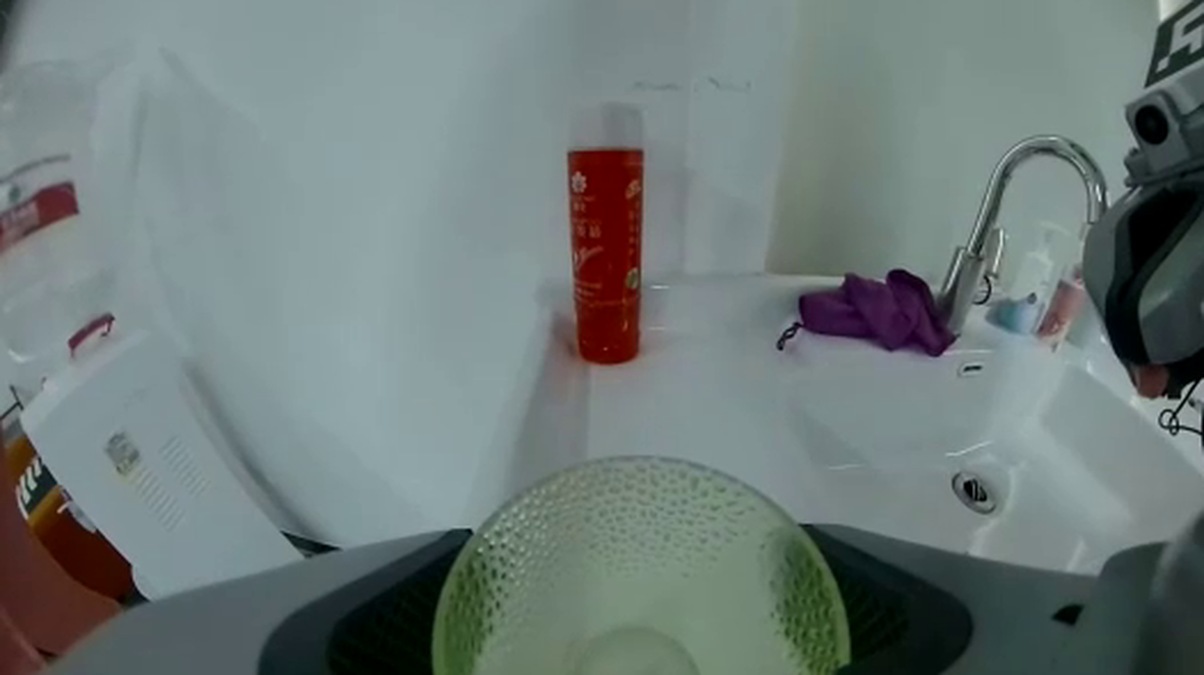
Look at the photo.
Prompt: Can you see a tall red plastic bottle? Return JSON.
Response: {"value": true}

Prompt: Point to the crumpled cloth. Return JSON.
Response: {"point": [877, 310]}

